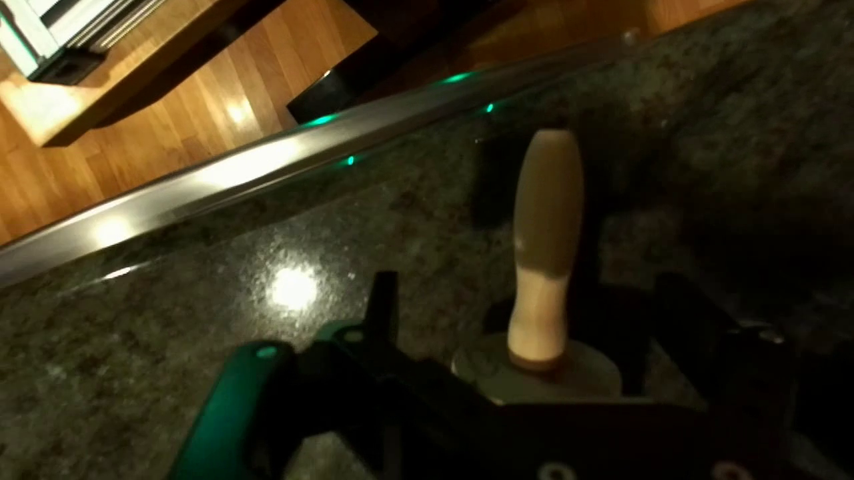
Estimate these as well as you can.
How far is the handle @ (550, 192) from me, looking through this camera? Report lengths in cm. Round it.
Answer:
Roughly 17 centimetres
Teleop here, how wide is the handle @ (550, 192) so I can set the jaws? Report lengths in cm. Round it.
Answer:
Roughly 2 centimetres
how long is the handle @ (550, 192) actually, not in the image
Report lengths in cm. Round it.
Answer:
Roughly 9 centimetres
